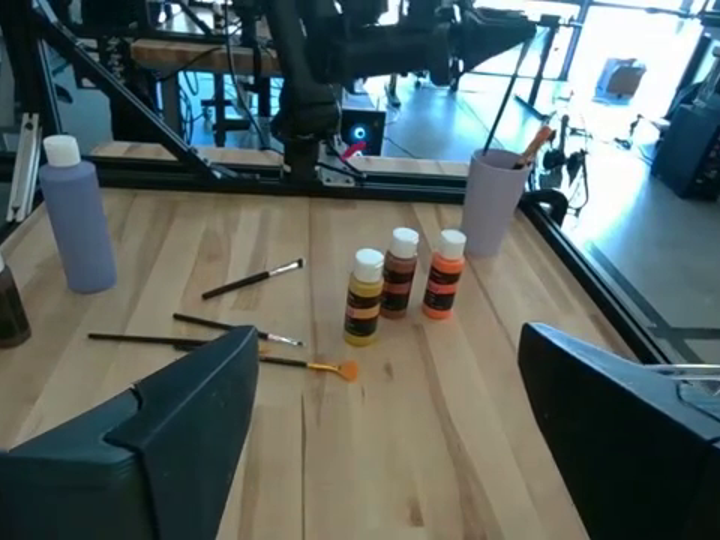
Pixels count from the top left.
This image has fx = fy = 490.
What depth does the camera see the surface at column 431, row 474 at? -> By my estimate, the surface at column 431, row 474 is 38.3 cm from the camera.
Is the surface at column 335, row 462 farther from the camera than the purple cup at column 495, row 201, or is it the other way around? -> Comparing how far the surface at column 335, row 462 and the purple cup at column 495, row 201 are from the camera, the farther is the purple cup at column 495, row 201.
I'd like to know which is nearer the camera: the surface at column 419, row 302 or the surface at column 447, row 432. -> Of the surface at column 419, row 302 and the surface at column 447, row 432, the one in front from the camera's view is the surface at column 447, row 432.
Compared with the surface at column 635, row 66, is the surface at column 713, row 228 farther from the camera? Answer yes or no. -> no
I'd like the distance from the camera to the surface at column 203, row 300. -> In this image, the depth of the surface at column 203, row 300 is roughly 53.1 cm.
